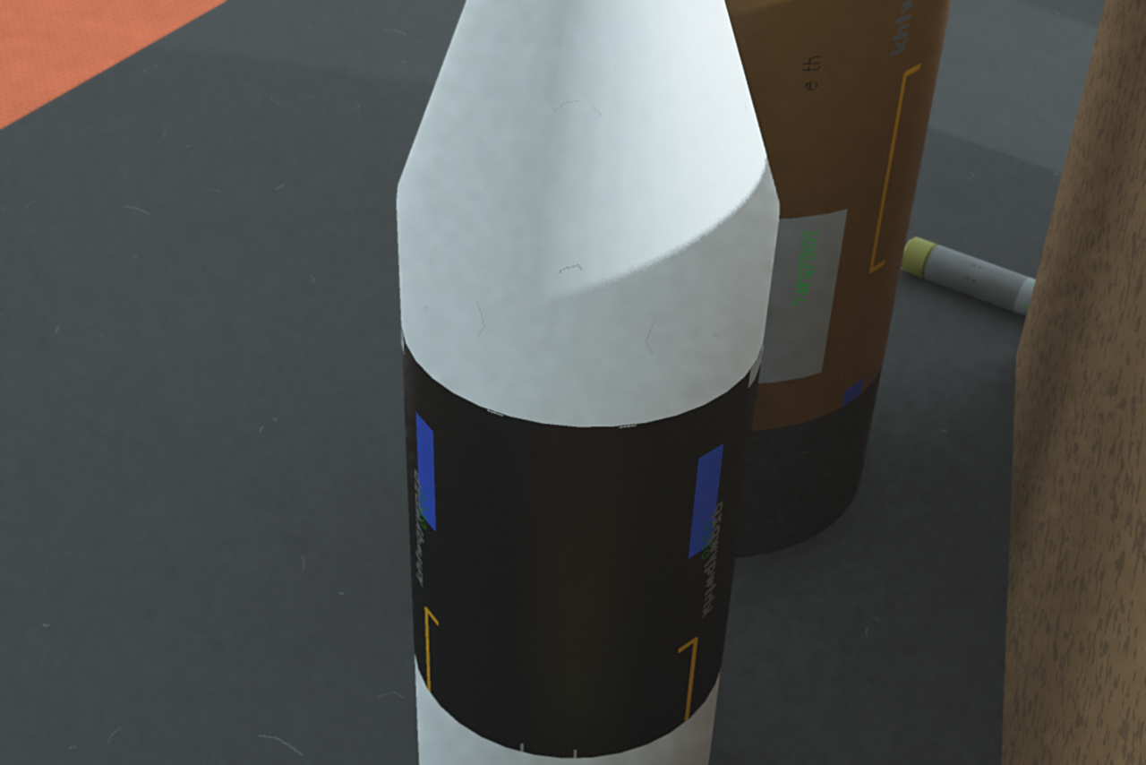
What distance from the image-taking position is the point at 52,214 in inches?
19.60

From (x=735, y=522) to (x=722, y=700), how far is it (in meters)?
0.088

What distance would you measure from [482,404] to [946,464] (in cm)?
21.2

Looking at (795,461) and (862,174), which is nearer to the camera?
(862,174)

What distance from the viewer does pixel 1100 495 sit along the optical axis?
0.260m

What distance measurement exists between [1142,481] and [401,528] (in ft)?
0.658

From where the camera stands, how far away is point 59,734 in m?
0.322

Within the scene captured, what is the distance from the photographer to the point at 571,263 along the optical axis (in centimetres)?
21.2

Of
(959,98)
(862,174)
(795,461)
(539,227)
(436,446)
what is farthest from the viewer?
(959,98)

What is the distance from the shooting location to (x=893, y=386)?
435mm

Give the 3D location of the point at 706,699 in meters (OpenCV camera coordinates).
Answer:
(0.025, 0.059, 0.284)

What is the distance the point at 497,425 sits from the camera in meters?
0.230

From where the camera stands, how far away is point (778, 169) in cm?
31.0

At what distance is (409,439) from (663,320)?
0.188 feet

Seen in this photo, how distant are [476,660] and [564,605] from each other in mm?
24

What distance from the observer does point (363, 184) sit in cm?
52.1

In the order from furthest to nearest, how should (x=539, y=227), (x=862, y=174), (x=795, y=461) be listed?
(x=795, y=461) > (x=862, y=174) > (x=539, y=227)

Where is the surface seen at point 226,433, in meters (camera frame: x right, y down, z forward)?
(-0.094, 0.014, 0.408)

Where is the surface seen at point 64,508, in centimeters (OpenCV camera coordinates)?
(-12.8, 3.2, 38.1)

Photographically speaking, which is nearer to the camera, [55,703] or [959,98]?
[55,703]

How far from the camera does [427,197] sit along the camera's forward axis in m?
0.222

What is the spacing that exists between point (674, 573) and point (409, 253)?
0.228ft

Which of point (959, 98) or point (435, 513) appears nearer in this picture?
point (435, 513)
